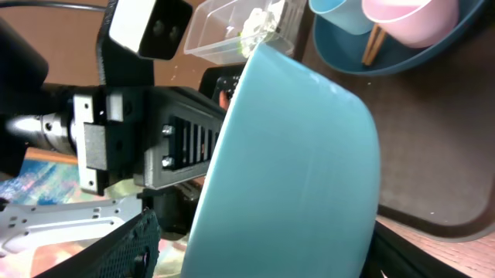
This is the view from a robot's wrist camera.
Query: In which lateral direction, left or right, does the light blue cup at (284, 223) sit relative to the gripper? Reply in plain English.
Result: The answer is right.
Query: how do i move the hand so it points straight at the pale pink cup at (418, 22), left/right and up/down
Roughly is fine. Reply in plain English.
Result: I'd say 17 cm to the right and 7 cm up.
Query: Give me the range from the camera to the pale pink cup at (418, 22). Roughly is fine. Reply in plain English.
Result: Approximately 24 cm.
Query: Distance of the light blue cup at (284, 223) from the lens? Roughly is fine. Reply in plain English.
Result: Depth: 6 cm.
Query: tell me up or down in the wrist image to point at the light blue cup at (284, 223)
Reply in plain English.
Result: Camera frame says up.
